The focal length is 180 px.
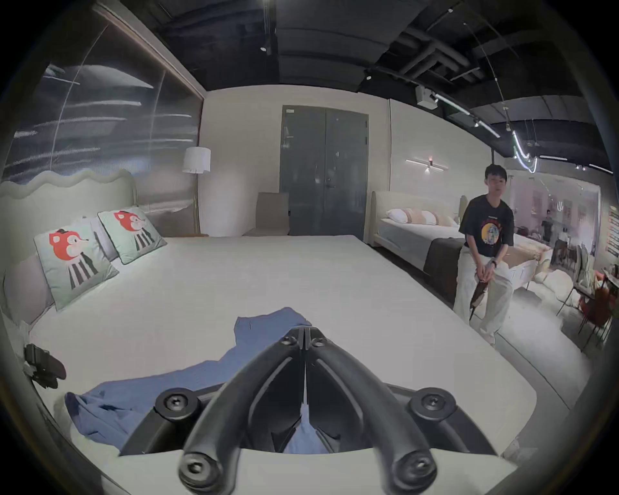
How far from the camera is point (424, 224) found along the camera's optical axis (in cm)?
242.9

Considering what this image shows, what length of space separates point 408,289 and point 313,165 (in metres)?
2.56

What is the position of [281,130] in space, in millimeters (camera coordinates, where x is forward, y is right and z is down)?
(2465, -432, -1847)

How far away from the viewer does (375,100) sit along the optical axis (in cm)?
241.8

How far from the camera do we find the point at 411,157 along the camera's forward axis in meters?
2.77

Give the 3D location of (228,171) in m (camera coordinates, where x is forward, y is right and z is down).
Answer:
(2.539, -1.267, -1.201)

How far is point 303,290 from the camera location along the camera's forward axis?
0.61 m

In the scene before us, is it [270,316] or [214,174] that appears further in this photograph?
[214,174]

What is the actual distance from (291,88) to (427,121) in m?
2.68

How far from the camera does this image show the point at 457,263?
3.969 feet

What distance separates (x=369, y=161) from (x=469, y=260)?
2339 mm

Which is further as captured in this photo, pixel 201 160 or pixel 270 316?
pixel 201 160

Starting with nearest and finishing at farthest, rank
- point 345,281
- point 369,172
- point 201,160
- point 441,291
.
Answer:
1. point 345,281
2. point 441,291
3. point 201,160
4. point 369,172

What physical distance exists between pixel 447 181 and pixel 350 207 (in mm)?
2317

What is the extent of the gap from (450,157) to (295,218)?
3549 millimetres

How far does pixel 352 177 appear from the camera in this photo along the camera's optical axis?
9.224ft

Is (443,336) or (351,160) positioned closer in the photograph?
(443,336)

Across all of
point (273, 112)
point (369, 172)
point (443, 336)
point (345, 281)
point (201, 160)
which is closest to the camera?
point (443, 336)

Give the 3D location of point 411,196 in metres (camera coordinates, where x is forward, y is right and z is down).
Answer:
(2.817, 1.795, -0.920)

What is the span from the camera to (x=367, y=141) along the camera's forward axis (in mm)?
2649

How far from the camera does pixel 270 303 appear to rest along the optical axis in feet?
1.72

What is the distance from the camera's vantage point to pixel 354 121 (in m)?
2.53

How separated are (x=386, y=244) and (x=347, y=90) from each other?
268.9cm
